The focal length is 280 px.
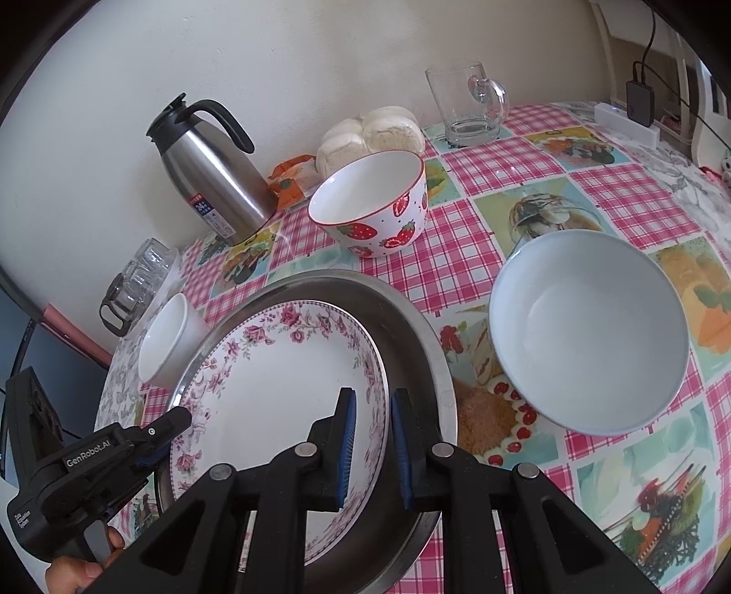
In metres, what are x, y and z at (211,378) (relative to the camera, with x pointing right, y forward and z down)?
(-0.131, 0.202, 0.046)

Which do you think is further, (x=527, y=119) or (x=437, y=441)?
(x=527, y=119)

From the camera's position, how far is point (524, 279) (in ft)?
0.457

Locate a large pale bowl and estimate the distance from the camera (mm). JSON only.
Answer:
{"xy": [590, 334], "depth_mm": 124}

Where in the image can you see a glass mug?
(471, 105)

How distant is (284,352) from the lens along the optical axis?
0.197m

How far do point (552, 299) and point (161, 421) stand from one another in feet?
0.890

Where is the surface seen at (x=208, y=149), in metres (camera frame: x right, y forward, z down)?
(-0.245, 0.314, -0.262)

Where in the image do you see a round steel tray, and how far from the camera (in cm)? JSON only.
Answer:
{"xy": [411, 329], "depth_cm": 13.7}

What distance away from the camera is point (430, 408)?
0.375 feet

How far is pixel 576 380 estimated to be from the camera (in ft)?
0.386

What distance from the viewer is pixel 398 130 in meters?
0.293

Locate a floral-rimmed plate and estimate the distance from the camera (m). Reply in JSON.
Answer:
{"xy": [270, 379], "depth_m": 0.193}

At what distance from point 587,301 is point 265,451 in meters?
0.225

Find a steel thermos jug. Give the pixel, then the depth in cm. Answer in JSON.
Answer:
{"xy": [210, 183], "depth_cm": 34.1}

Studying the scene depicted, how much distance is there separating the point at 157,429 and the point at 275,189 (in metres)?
0.401

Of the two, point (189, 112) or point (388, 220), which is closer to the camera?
point (388, 220)

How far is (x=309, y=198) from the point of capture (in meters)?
0.398

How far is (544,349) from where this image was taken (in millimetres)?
134

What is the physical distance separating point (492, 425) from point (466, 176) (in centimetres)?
26.2

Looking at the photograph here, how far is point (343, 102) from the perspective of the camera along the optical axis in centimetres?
39.0

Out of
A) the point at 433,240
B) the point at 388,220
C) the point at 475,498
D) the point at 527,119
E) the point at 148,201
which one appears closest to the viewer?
the point at 475,498

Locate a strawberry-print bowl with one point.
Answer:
(375, 206)
